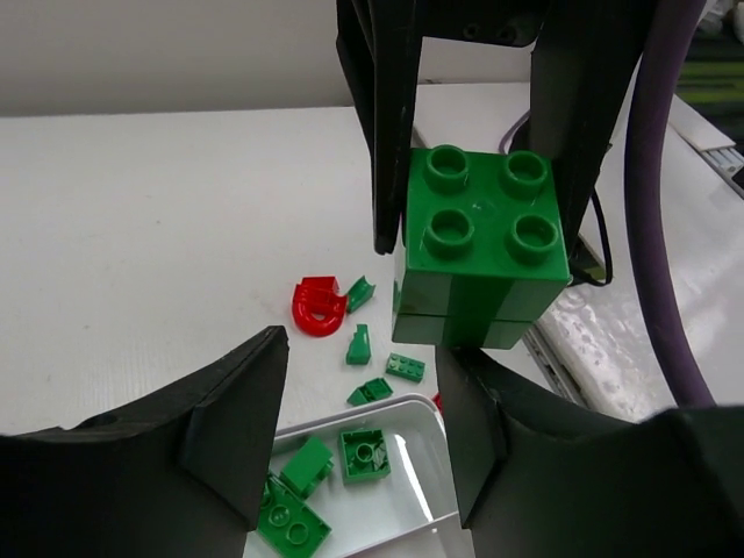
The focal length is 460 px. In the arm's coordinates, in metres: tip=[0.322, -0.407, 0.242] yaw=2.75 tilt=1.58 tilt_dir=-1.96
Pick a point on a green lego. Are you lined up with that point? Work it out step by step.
Green lego: pixel (310, 464)
Spot straight below the gripper: (357, 335)
Gap right in the picture ≈ -0.003 m
Gap up in the picture ≈ 0.016 m (as if seen from straight overhead; perspective puts the point's pixel below the landing spot)
Picture right, in the arm's axes = (cos(yaw), sin(yaw)) = (cos(2.75), sin(2.75)) = (-0.924, 0.382)
Picture up, in the arm's axes = (-sin(yaw), cos(yaw)) = (-0.382, -0.924)
Move = gap right × picture right + gap up × picture up = -0.003 × (-0.924, 0.382) + 0.016 × (-0.382, -0.924) = (-0.003, -0.016) m
Goal = tip + move = (0.322, -0.407) + (-0.003, -0.016) = (0.319, -0.423) m
Length of the move = √((-0.003)² + (-0.016)²) = 0.016 m
Lined up (within 0.02 m)? 0.016 < 0.02, so yes
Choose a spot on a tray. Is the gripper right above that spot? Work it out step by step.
Tray: pixel (401, 514)
Spot straight below the gripper: (357, 335)
Gap right in the picture ≈ 0.065 m
Gap up in the picture ≈ -0.003 m
Picture right, in the arm's axes = (cos(yaw), sin(yaw)) = (cos(2.75), sin(2.75)) = (-0.924, 0.382)
Picture up, in the arm's axes = (-sin(yaw), cos(yaw)) = (-0.382, -0.924)
Move = gap right × picture right + gap up × picture up = 0.065 × (-0.924, 0.382) + (-0.003) × (-0.382, -0.924) = (-0.059, 0.028) m
Goal = tip + move = (0.322, -0.407) + (-0.059, 0.028) = (0.263, -0.379) m
Length of the move = √((-0.059)² + 0.028²) = 0.065 m
Lined up (within 0.02 m)? 0.065 ≥ 0.02, so no
